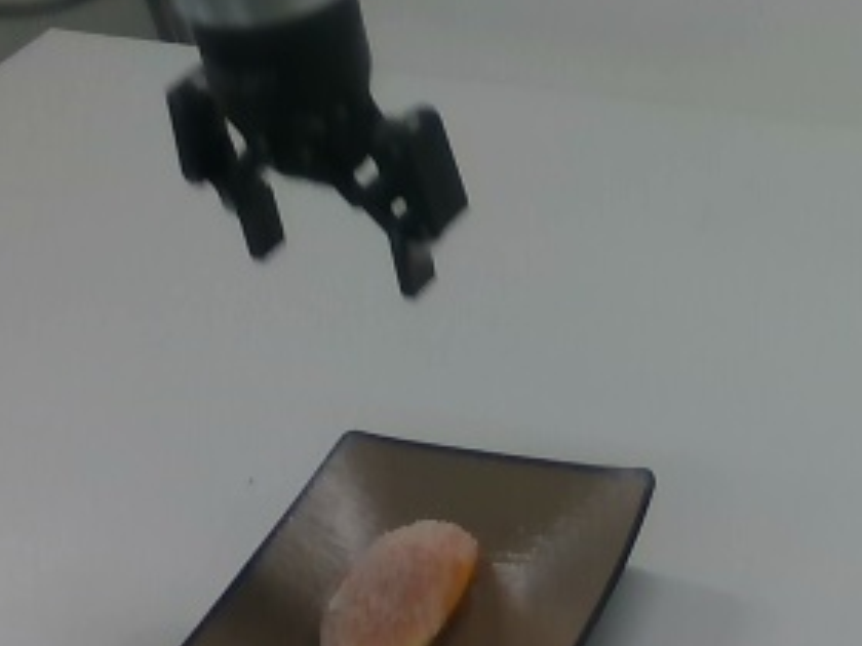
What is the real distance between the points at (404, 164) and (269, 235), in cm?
13.4
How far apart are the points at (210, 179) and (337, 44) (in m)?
0.138
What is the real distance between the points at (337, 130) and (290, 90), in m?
0.037
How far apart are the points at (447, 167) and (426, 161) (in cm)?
1.6
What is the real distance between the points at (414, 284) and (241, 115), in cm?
12.3
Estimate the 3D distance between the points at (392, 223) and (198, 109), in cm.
11.3
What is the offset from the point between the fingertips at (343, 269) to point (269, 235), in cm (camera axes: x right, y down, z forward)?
-3.9, -1.7, 1.2
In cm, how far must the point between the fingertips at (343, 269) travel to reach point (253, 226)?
4.9
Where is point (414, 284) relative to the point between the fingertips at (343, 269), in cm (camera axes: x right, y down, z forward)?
4.0, 0.6, -3.2
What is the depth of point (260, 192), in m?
0.934
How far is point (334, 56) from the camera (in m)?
0.830
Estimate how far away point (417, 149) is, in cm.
84.6
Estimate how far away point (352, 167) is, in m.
0.869
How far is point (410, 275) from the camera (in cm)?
89.9
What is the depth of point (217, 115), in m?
0.901
